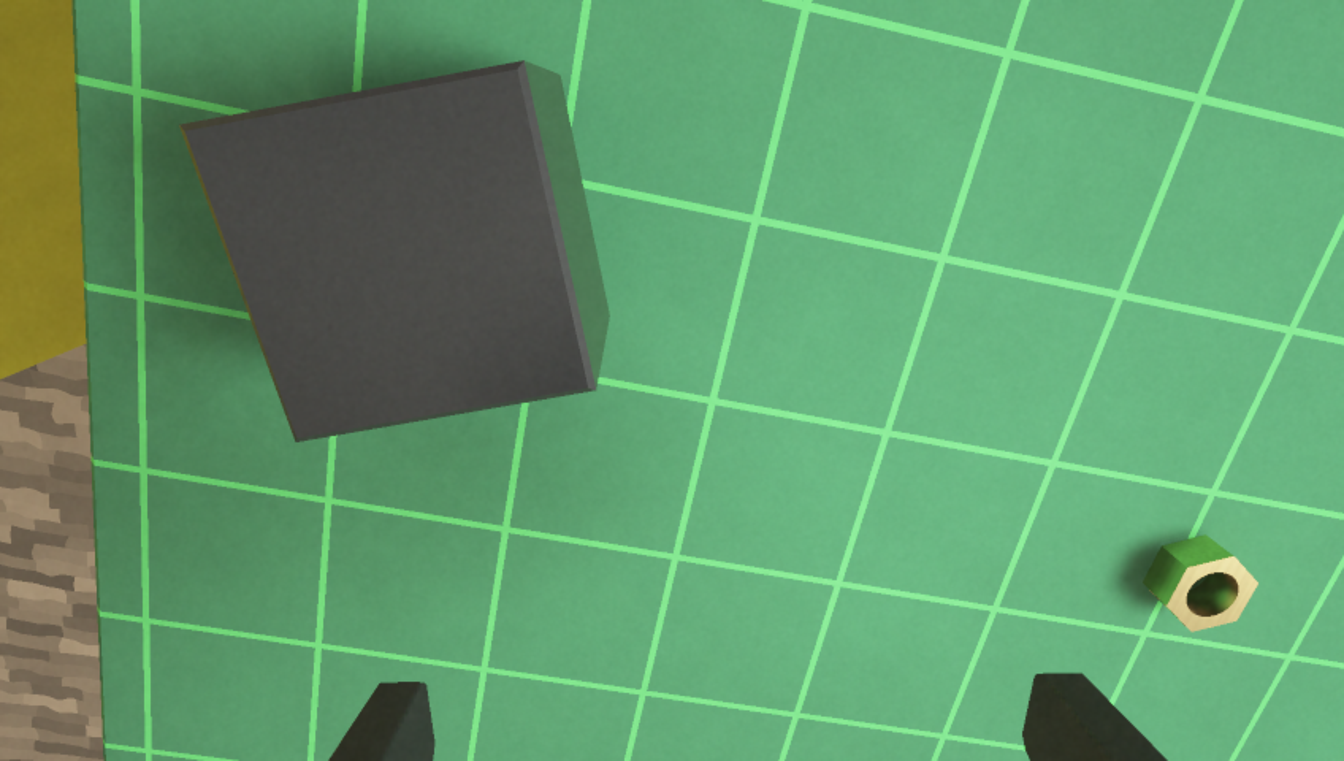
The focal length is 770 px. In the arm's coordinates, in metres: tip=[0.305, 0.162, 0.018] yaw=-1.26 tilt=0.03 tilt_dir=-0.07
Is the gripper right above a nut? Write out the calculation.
Nut: at (1210, 593)
Going straight down, the gripper lands at: (698, 476)
Offset right in the image: about 0.130 m
Offset up in the image: about -0.033 m
Image right, in the arm's axes = (cos(yaw), sin(yaw)) = (cos(-1.26), sin(-1.26)) = (0.306, -0.952)
Image up, in the arm's axes = (-sin(yaw), cos(yaw)) = (0.952, 0.306)
Move = offset right * image right + offset up * image up = 0.130 * (0.306, -0.952) + (-0.033) * (0.952, 0.306) = (0.008, -0.134) m
Goal = tip + move = (0.305, 0.162) + (0.008, -0.134) = (0.313, 0.028) m
Distance to move = sqrt(0.008^2 + (-0.134)^2) = 0.134 m
Lined up (within 0.02 m)? 0.134 >= 0.02, so no
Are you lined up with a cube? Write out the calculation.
Cube: at (411, 248)
Going straight down, the gripper lands at: (698, 476)
Offset right in the image: about -0.047 m
Offset up in the image: about 0.062 m
Image right, in the arm's axes = (cos(yaw), sin(yaw)) = (cos(-1.26), sin(-1.26)) = (0.306, -0.952)
Image up, in the arm's axes = (-sin(yaw), cos(yaw)) = (0.952, 0.306)
Move = offset right * image right + offset up * image up = -0.047 * (0.306, -0.952) + 0.062 * (0.952, 0.306) = (0.045, 0.064) m
Goal = tip + move = (0.305, 0.162) + (0.045, 0.064) = (0.350, 0.226) m
Distance to move = sqrt(0.045^2 + 0.064^2) = 0.078 m
Lined up (within 0.02 m)? 0.078 >= 0.02, so no
